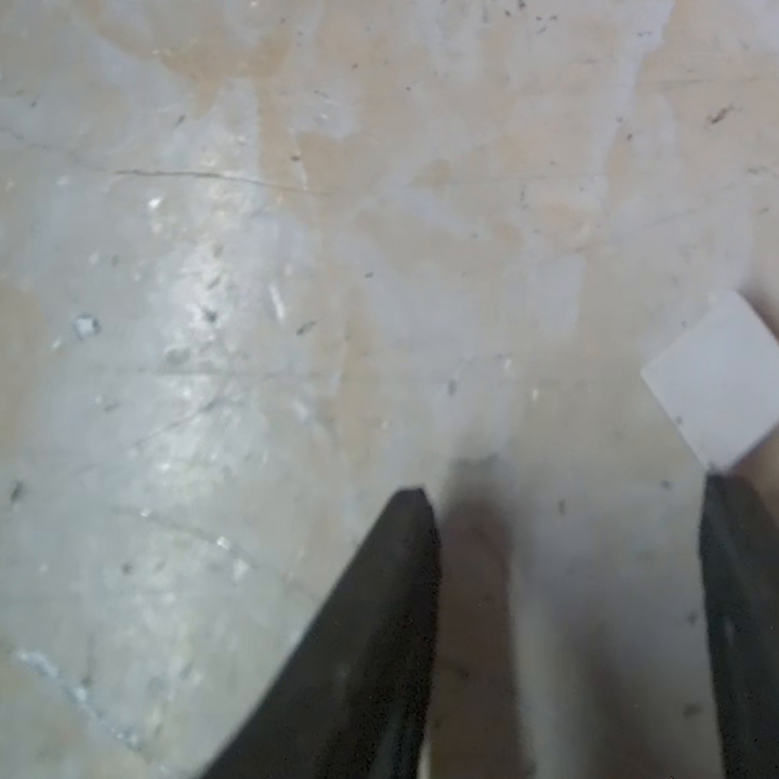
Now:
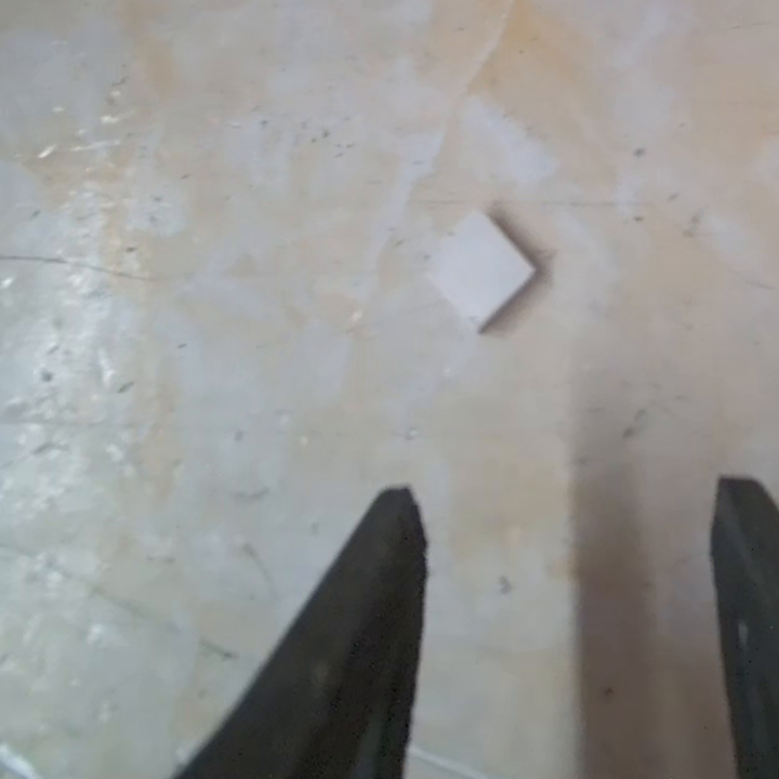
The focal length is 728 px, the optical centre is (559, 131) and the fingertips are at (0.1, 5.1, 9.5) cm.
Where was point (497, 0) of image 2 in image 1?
out of view
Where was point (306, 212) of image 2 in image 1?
[508, 102]
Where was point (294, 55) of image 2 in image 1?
out of view
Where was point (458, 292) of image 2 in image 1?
[716, 197]
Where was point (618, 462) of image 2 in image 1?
out of view
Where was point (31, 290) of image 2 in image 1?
[184, 212]
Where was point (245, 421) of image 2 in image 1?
[457, 368]
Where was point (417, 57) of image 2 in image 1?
out of view
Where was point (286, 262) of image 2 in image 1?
[488, 166]
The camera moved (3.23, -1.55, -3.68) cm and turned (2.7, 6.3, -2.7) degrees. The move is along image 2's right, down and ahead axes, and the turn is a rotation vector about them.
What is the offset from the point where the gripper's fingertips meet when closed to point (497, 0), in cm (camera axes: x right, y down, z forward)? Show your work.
In image 1: out of view, so can't triangulate
Estimated depth ~ 17.5 cm
Right of the camera ~ -1.5 cm
Down from the camera ~ -2.9 cm
Offset = (right, down, depth) - fingertips = (-1.5, -2.9, 17.5) - (0.1, 5.1, 9.5) = (-1.6, -8.0, 8.0) cm
Would the fingertips close on that exact spot? no
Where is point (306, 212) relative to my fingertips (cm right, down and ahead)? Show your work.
In image 1: (508, 102)
Lens distortion: small
Without the rotation = (508, 102) rotated by (-2.7, -6.3, 2.7) degrees = (427, 132)
Parallax in x = 427 - 306 = 121 px
Pixels from centre = 427 - 559 = -132 px
Depth = (focal length * move right - pixels from centre * move ahead) / parallax = (728 * 3.23 - (-132) * (-3.68)) / 121 = (2351.44 - 485.76) / 121 = 1865.68 / 121 = 15.4 cm
Right of the camera = (x - centre x) * depth / focal length = (306 - 559) * 15.4 / 728 = -5.4 cm
Down from the camera = (y - centre y) * depth / focal length = (212 - 131) * 15.4 / 728 = 1.7 cm
Offset = (right, down, depth) - fingertips = (-5.4, 1.7, 15.4) - (0.1, 5.1, 9.5) = (-5.5, -3.4, 5.9) cm
Would the fingertips close on that exact spot? no
